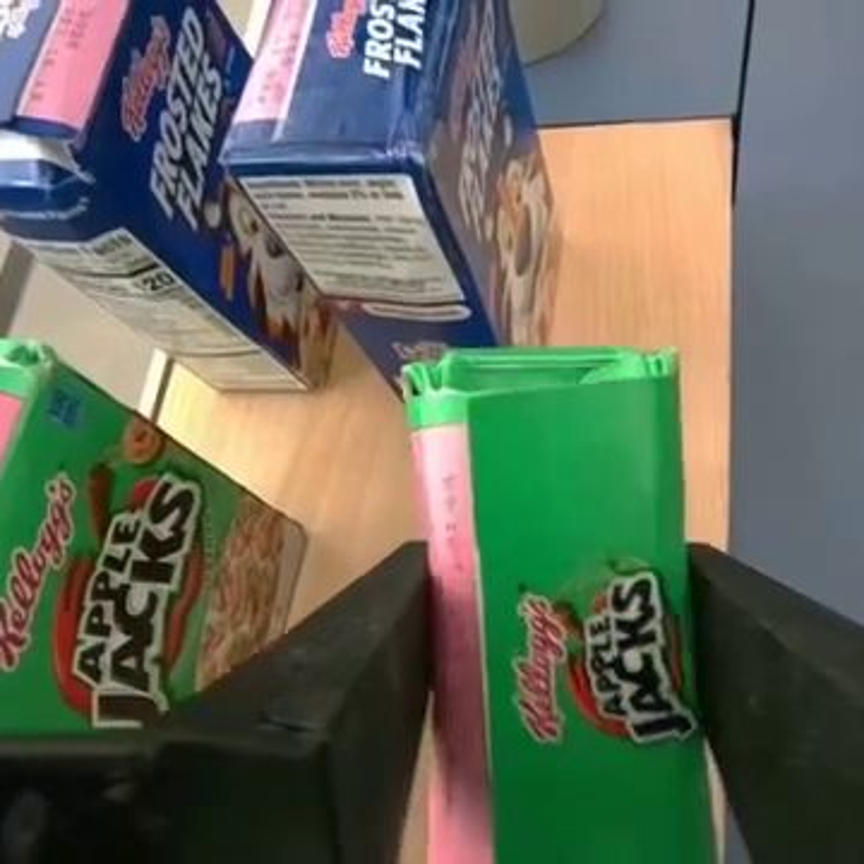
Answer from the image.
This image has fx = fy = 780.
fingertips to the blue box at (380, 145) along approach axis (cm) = 5.4
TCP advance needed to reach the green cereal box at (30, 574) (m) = 0.026
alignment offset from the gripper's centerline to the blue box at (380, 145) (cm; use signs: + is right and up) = [-2.9, 5.7]
